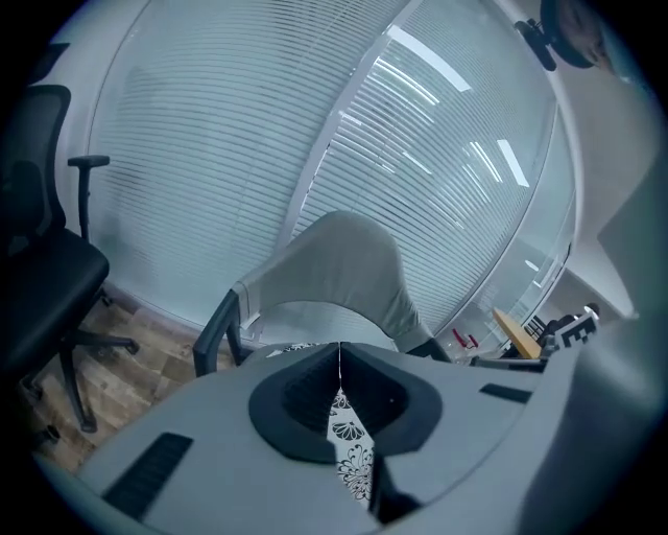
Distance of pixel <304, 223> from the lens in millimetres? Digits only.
489
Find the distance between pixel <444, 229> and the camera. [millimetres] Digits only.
564
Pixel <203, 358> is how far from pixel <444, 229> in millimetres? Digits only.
778
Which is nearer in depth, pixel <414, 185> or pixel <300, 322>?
pixel <414, 185>
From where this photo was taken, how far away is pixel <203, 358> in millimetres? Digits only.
126
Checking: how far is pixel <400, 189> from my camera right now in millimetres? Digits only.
472
